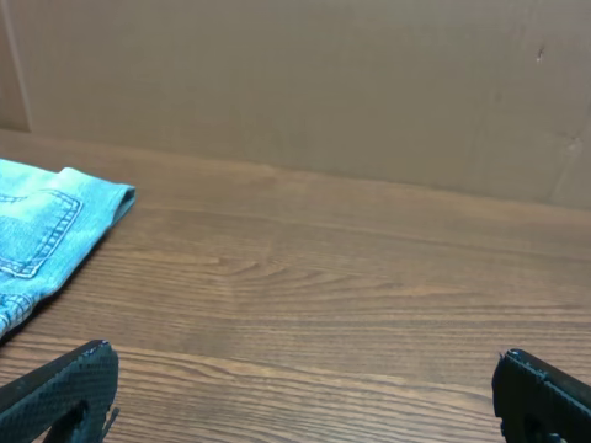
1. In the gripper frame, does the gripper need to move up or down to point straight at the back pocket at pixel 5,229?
Down
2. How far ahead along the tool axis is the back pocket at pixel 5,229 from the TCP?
Roughly 23.2 centimetres
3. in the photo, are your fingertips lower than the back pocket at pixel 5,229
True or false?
True
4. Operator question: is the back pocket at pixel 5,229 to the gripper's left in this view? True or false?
True
